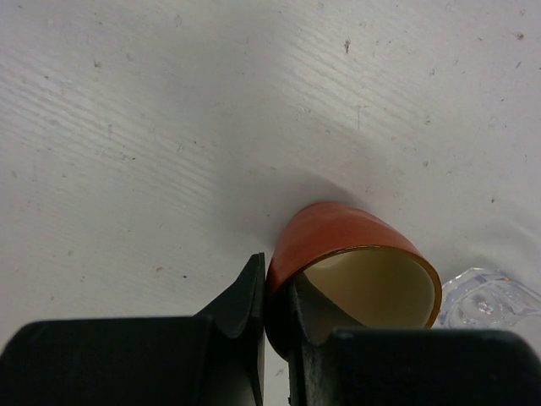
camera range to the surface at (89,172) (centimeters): 14.3
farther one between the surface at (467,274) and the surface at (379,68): surface at (467,274)
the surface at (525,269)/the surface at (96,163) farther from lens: surface at (525,269)
